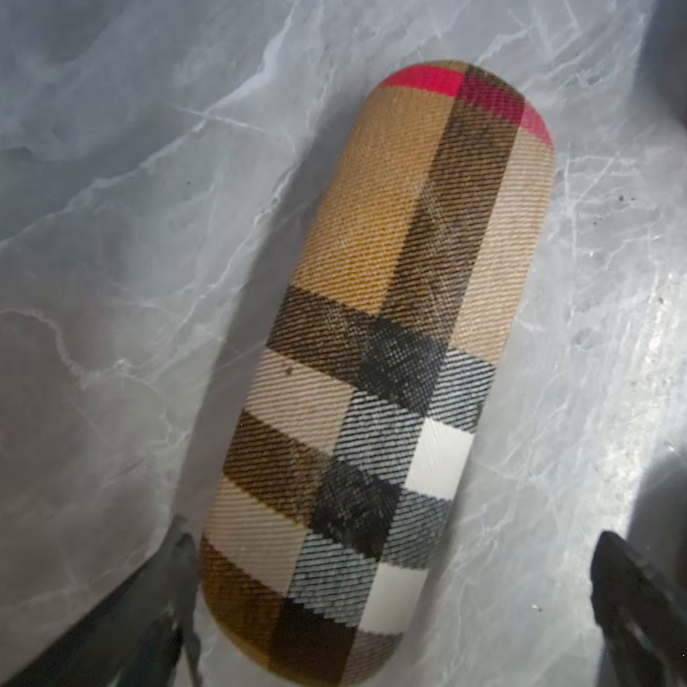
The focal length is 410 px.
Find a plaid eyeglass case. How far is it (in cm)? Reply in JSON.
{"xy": [356, 428], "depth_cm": 9.7}
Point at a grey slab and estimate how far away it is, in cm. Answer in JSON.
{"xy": [80, 167], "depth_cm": 13.9}
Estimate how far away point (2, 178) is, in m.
0.139
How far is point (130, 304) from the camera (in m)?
0.137
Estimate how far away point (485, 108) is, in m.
0.107
